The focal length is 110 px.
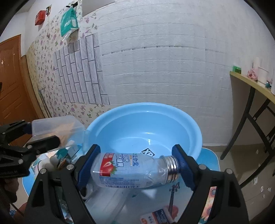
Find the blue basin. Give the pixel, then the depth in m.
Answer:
(146, 125), 0.323 m

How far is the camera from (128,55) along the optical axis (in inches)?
23.01

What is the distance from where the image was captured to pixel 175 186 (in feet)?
0.585

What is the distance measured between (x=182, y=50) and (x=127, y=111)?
19.40 inches

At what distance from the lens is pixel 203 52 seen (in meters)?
0.440

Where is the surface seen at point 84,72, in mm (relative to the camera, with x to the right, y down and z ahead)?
(-426, -356, 732)

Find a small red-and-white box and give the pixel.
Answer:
(158, 215)

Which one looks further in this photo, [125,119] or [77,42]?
[77,42]

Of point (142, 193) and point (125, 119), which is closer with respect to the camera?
point (142, 193)

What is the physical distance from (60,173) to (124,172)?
5.3 centimetres

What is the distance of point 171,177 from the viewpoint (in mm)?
81

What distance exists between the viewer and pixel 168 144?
0.279 m

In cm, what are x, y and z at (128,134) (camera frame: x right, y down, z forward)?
(-2.6, 5.8, 32.5)

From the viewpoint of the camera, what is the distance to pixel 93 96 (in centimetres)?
84.0

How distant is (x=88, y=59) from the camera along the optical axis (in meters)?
0.660

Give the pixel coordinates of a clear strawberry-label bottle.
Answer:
(130, 170)

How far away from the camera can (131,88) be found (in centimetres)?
70.5

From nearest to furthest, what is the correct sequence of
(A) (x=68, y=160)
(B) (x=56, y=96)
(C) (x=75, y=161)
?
(A) (x=68, y=160) → (C) (x=75, y=161) → (B) (x=56, y=96)

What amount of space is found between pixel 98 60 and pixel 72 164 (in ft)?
2.499

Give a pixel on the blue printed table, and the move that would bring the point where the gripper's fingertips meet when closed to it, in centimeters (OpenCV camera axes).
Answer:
[210, 164], offset (19.0, 8.7, 7.4)

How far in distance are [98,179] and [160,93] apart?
0.653 meters
